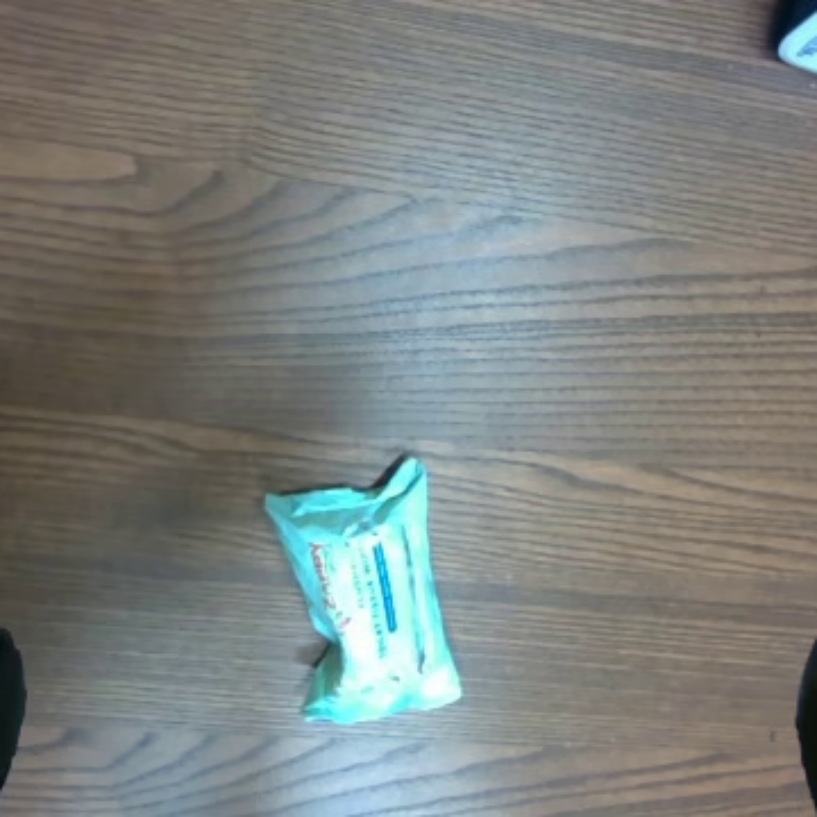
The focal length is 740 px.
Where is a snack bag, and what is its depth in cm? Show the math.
Location: (355, 532)
Edges: (345, 489), (387, 714)
Span in pixels = √((387 - 345)² + (714 - 489)²) = 229 px
Real span ≈ 11.4 cm
Distance = focal length · real span / span in pixels = 740 · 11.4 / 229 = 36.8 cm
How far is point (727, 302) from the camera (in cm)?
39.1
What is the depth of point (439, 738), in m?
0.400
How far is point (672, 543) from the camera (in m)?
0.404
